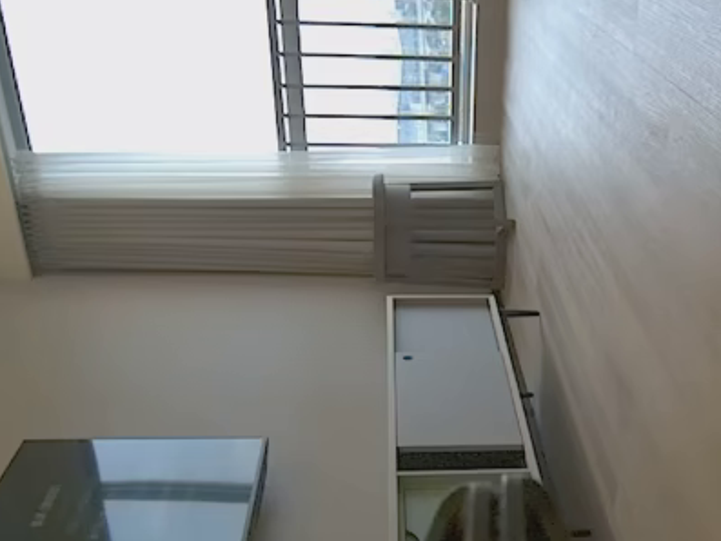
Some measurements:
Input: Identify the one closer to the camera: the point at (x=632, y=262) or the point at (x=349, y=480).
A) the point at (x=349, y=480) B) the point at (x=632, y=262)
Output: B)
Input: Which sits further from the lens, the point at (x=68, y=62) or the point at (x=545, y=86)?
A) the point at (x=68, y=62) B) the point at (x=545, y=86)
Output: A)
Input: Who is nearer to the camera, the point at (x=605, y=340) or the point at (x=284, y=258)?
A) the point at (x=605, y=340) B) the point at (x=284, y=258)
Output: A)
Input: Report the depth value at the point at (x=587, y=342).
A) 0.44 m B) 2.20 m C) 0.76 m D) 1.29 m
Output: B)
